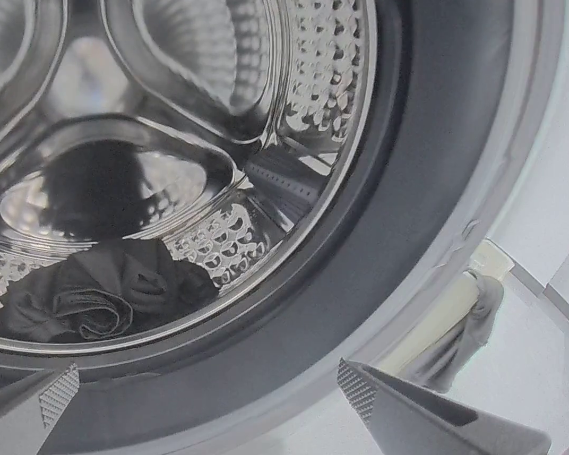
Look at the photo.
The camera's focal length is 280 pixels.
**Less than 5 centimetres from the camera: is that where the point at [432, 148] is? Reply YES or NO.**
NO.

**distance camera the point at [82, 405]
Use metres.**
0.120 metres.

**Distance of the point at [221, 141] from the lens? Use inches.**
14.5 inches.

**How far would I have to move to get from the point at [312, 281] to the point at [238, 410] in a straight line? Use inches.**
3.7 inches.

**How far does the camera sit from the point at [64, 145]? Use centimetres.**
23.4 centimetres.

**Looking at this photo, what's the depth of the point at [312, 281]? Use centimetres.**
18.2 centimetres.

